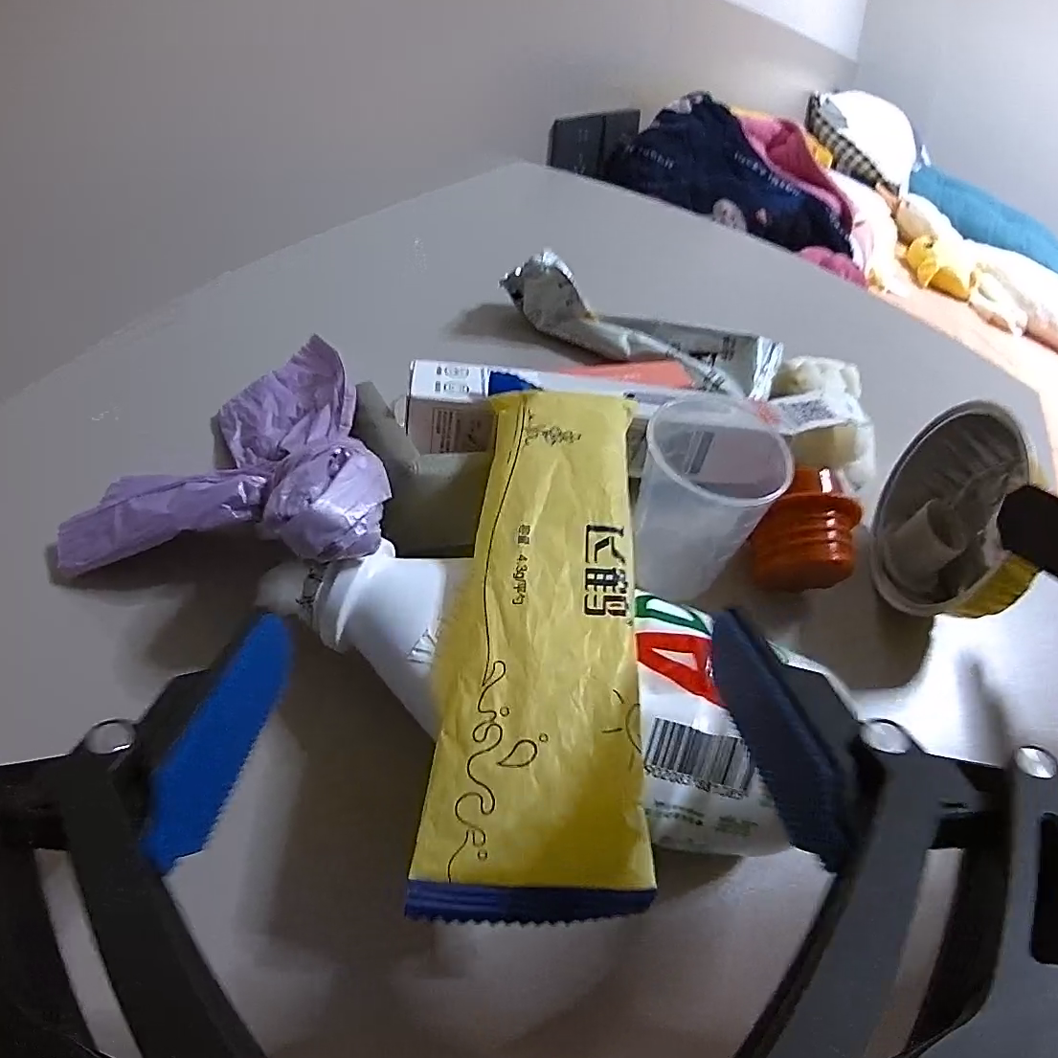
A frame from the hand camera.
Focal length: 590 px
**Question:** i wonder if the yellow sachet at pixel <532, 826> is wider than 9.9 cm
A. Yes
B. No
**Answer:** B

**Question:** Estimate the real-world distance between the white bottle at pixel <383, 606> and the yellow sachet at pixel <532, 826>.
A. 6.4 cm
B. 3.6 cm
**Answer:** A

